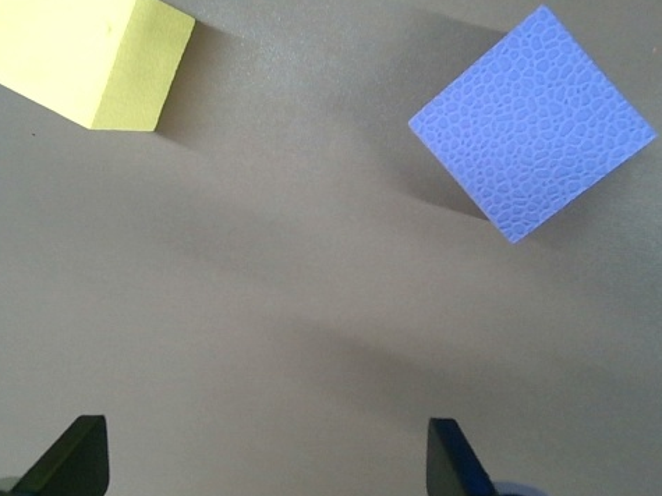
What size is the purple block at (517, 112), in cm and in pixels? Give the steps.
Actual size: about 5.9 cm
Opposite edges: (475, 63), (584, 190)
Size in pixels = sqrt((584 - 475)^2 + (190 - 63)^2) = 167 px
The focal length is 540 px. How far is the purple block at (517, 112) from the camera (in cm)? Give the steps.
Depth = focal length * actual size / size in pixels = 540 * 5.9 / 167 = 19.1 cm
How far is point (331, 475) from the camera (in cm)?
29.8
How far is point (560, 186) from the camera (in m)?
0.19
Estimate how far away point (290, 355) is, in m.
0.29
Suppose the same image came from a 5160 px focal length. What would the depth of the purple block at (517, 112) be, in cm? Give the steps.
Depth = focal length * actual size / size in pixels = 5160 * 5.9 / 167 = 182.3 cm
